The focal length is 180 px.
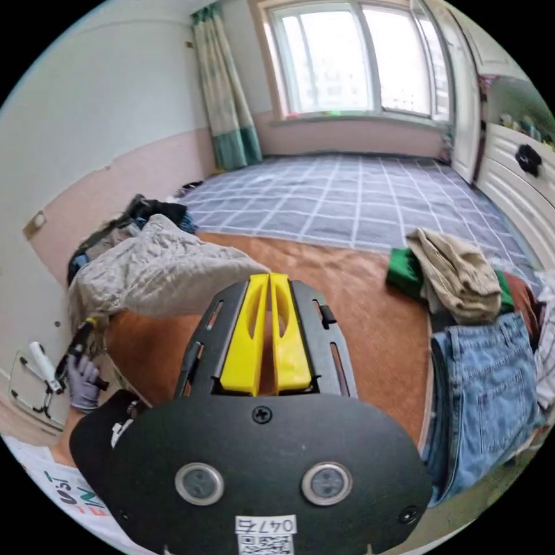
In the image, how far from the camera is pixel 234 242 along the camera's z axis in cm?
68.3

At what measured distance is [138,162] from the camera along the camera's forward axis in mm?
987

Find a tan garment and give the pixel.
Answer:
(459, 273)

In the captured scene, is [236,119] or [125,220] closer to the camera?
[125,220]

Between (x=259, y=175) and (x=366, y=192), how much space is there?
853mm

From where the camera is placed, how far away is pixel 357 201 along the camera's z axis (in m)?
0.781

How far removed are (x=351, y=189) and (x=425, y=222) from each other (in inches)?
17.43

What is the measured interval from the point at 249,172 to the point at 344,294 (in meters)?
1.456

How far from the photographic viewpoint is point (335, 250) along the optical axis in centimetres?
56.8

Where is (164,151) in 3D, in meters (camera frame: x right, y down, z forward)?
(-0.984, -1.099, 1.158)

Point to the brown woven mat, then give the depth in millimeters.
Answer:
(364, 325), 378 millimeters

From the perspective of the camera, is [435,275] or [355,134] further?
[355,134]

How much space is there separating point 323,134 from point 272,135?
1.762 ft

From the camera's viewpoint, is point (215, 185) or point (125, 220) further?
point (215, 185)

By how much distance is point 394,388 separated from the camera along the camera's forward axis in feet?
0.884

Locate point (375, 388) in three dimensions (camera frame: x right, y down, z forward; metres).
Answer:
(0.191, 0.215, 0.281)

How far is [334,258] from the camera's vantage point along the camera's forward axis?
54.4 centimetres

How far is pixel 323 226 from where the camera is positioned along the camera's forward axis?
0.677m

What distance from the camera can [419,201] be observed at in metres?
0.706
